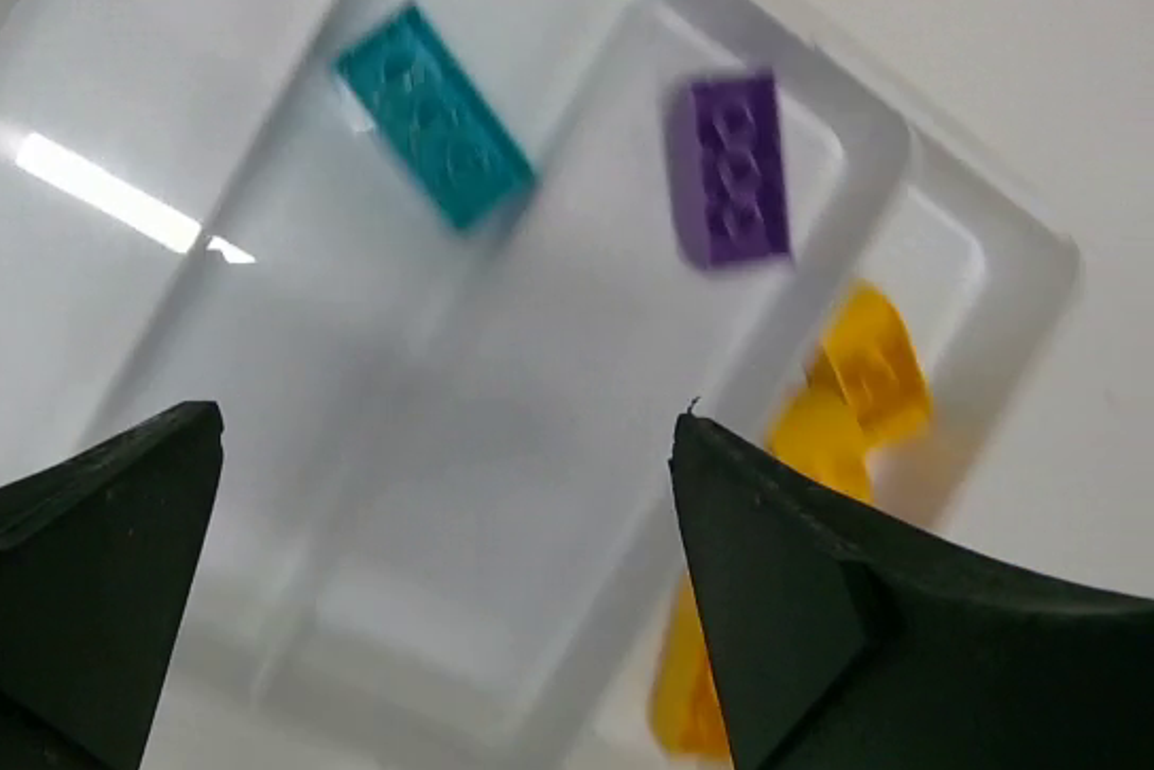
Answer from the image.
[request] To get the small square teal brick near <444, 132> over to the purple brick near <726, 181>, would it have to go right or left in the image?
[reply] right
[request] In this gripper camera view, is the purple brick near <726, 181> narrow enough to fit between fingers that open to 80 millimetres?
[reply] yes
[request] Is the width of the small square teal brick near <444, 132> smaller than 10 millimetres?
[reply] no
